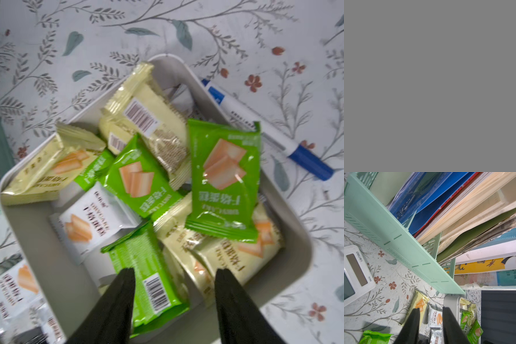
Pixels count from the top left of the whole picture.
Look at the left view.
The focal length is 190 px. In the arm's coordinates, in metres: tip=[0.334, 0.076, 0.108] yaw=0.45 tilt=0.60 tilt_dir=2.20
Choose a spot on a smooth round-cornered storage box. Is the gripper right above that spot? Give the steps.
Smooth round-cornered storage box: at (38, 244)
Where the gripper would land: (188, 242)
Gap right in the picture ≈ -0.130 m
Gap up in the picture ≈ -0.002 m
Picture right, in the arm's axes = (cos(yaw), sin(yaw)) = (cos(0.45), sin(0.45)) = (0.900, 0.435)
Picture up, in the arm's axes = (-sin(yaw), cos(yaw)) = (-0.435, 0.900)
Move = gap right × picture right + gap up × picture up = -0.130 × (0.900, 0.435) + (-0.002) × (-0.435, 0.900) = (-0.116, -0.058) m
New position = tip + move = (0.334, 0.076) + (-0.116, -0.058) = (0.218, 0.018) m
Length of the move = √((-0.116)² + (-0.058)²) = 0.130 m
Lined up (within 0.02 m)? 0.130 ≥ 0.02, so no
